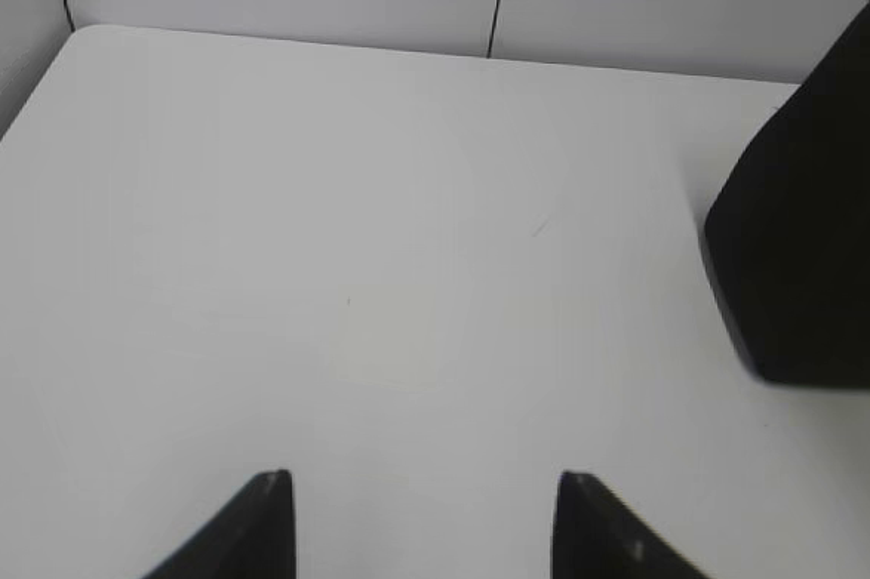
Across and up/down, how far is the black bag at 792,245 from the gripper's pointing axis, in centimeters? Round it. 21 cm right, then 3 cm down
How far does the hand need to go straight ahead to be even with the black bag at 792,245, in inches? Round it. approx. 12 in
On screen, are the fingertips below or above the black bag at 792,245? below
